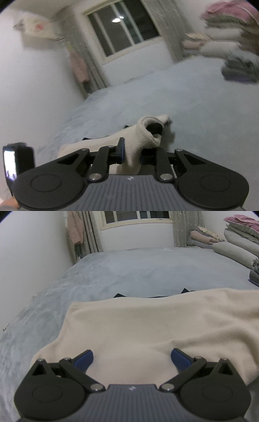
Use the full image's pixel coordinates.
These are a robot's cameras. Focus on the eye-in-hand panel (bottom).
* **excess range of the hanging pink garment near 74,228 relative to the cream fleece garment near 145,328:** 1168 mm
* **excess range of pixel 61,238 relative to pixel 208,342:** 1305 mm
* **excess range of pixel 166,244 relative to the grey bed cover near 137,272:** 1543 mm
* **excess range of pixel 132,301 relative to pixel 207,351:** 84 mm
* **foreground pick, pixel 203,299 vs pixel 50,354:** Pixel 50,354
